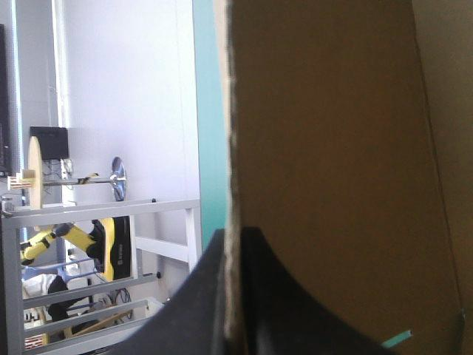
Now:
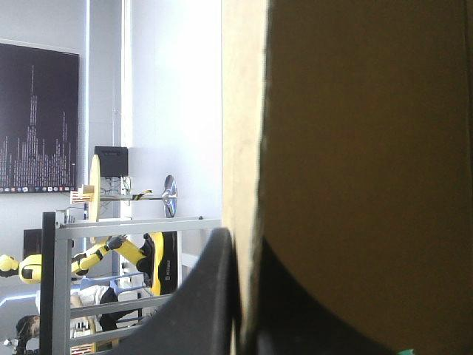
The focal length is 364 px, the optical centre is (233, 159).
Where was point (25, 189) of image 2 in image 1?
out of view
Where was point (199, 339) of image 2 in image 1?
on the gripper
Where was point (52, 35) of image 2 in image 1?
out of view
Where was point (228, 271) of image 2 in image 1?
on the gripper
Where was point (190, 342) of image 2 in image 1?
on the gripper
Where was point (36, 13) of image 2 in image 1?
out of view
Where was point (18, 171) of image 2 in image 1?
out of view
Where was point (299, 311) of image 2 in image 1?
on the gripper
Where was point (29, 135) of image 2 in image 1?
out of view
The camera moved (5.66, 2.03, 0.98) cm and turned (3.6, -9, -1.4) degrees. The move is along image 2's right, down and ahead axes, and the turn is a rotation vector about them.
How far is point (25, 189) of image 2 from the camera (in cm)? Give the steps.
In image 1: out of view, so can't triangulate
Estimated depth ~ 356.0 cm
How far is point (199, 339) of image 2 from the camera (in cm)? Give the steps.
In image 1: it moves with the camera, so can't triangulate
Estimated depth ~ 6.2 cm
